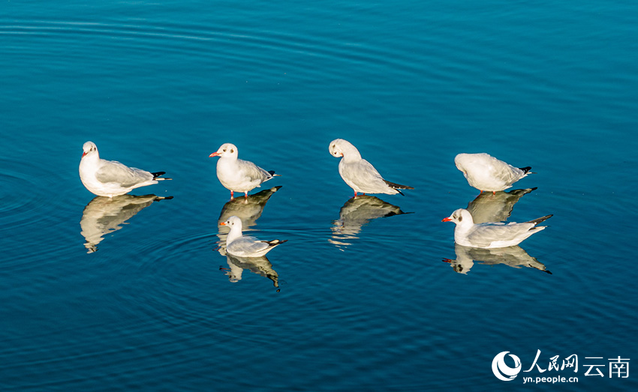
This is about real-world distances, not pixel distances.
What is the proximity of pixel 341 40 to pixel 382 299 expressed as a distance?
14899 millimetres

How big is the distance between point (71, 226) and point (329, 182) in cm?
558

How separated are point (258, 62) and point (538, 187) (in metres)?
10.5

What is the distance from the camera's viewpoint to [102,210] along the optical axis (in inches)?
701

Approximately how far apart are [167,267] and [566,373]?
22.1 ft

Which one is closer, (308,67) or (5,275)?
(5,275)

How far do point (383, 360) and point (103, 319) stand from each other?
433 centimetres

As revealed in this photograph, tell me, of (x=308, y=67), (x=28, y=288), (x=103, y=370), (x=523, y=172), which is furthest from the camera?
(x=308, y=67)

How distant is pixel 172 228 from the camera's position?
1645cm

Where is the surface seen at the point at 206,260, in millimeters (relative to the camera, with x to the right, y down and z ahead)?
(-1980, 1132, 15250)

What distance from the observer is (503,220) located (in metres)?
17.5

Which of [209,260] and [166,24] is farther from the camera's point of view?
[166,24]

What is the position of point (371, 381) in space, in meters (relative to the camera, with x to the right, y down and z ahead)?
(0.71, 2.51, 11.78)

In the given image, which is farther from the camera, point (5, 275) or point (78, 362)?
point (5, 275)

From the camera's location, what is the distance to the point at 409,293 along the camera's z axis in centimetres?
1424

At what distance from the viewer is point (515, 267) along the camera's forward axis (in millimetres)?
15312

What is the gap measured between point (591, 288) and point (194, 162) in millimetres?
9414

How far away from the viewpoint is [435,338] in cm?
1284

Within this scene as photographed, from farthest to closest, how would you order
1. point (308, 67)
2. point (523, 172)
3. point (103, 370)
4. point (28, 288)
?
point (308, 67) → point (523, 172) → point (28, 288) → point (103, 370)

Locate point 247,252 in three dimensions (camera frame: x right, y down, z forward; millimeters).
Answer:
(-1245, 991, 15109)

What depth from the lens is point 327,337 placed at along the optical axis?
12.8 m

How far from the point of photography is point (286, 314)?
44.1 ft

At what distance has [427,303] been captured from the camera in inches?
548
